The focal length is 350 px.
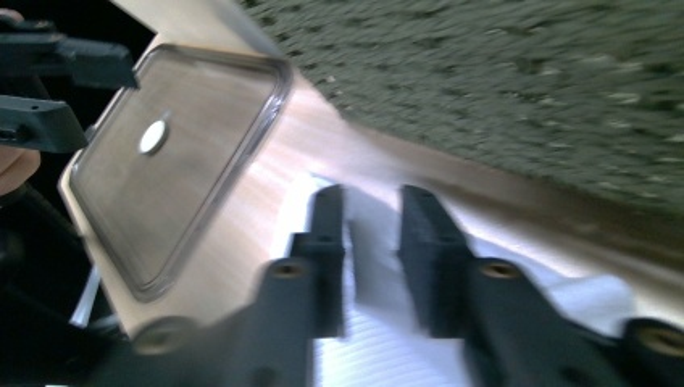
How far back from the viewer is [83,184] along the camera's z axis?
39.1 cm

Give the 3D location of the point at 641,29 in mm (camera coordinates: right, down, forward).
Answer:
(54, -29, 63)

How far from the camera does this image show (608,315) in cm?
8.6

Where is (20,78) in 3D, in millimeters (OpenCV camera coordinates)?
(-192, -68, 208)

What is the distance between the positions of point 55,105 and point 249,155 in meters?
0.112

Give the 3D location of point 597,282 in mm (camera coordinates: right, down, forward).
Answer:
(72, 26, 98)

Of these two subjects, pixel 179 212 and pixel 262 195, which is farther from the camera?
pixel 179 212

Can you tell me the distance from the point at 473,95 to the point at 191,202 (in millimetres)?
219

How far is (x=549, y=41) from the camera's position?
76mm

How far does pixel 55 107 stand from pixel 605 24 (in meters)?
0.196

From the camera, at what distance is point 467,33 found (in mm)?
88

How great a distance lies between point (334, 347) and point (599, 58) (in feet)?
0.444

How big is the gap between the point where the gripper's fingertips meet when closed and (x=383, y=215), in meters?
0.058

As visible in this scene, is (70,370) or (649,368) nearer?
(649,368)

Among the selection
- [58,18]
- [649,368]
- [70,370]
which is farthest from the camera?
[58,18]

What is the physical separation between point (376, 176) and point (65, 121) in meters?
0.147

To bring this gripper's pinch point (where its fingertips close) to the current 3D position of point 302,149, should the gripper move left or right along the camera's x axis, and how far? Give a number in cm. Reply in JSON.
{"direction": "left", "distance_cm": 3.3}

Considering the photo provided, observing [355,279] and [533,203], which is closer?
[533,203]

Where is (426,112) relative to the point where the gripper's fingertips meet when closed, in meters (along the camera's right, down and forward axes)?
(0.025, -0.038, 0.027)

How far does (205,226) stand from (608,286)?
22.0 cm

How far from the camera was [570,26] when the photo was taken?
70 mm

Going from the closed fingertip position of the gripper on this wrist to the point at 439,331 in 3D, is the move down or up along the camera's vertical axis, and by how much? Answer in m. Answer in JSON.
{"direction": "down", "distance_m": 0.025}

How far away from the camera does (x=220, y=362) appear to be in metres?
0.055

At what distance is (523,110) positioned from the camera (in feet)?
0.337

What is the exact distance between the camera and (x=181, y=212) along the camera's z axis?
0.264m

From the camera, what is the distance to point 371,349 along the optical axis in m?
0.135

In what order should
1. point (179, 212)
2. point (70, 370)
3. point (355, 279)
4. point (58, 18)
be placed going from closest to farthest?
point (355, 279) < point (179, 212) < point (70, 370) < point (58, 18)
